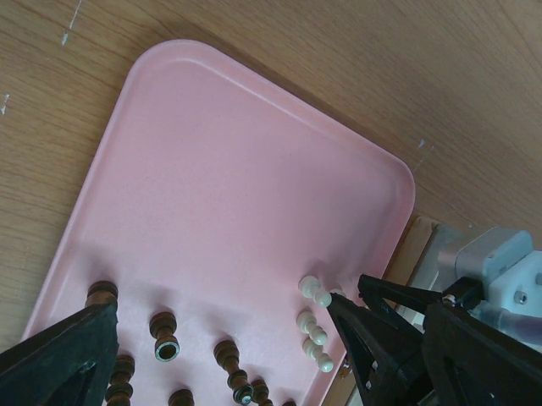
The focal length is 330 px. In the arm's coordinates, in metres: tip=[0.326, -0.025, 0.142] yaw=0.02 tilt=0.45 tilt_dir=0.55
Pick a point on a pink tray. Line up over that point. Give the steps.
Pink tray: at (226, 192)
Where the gripper would land: (193, 221)
Gap right in the image ≈ 0.022 m
Gap up in the image ≈ 0.017 m
Image right, in the arm's axes = (cos(yaw), sin(yaw)) = (cos(0.02), sin(0.02)) = (1.000, 0.020)
Image up, in the arm's axes = (-sin(yaw), cos(yaw)) = (-0.020, 1.000)
Move = gap right × image right + gap up × image up = 0.022 × (1.000, 0.020) + 0.017 × (-0.020, 1.000) = (0.022, 0.017) m
Target = tip + move = (0.326, -0.025) + (0.022, 0.017) = (0.348, -0.008) m
Length of the move = √(0.022² + 0.017²) = 0.028 m
Lined up before moving (within 0.02 m)? 0.028 ≥ 0.02, so no
